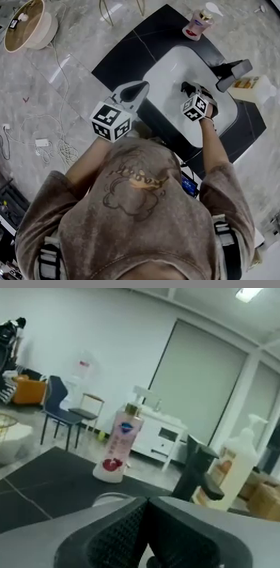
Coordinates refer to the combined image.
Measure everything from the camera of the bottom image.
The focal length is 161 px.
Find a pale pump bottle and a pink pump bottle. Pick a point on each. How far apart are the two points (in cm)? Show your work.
Pale pump bottle: pixel (237, 456), depth ≈ 36.9 cm
Pink pump bottle: pixel (118, 449), depth ≈ 38.3 cm
Gap across the image ≈ 29.8 cm
Depth gap = 38.3 - 36.9 = 1.4 cm
Total distance = √(gap across the image² + depth gap²) = √(29.8² + 1.4²) = 29.8 cm
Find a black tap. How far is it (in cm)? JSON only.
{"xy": [196, 467], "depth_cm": 39.8}
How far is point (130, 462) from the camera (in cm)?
236.8
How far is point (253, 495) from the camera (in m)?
2.21
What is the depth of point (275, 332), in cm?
220.8
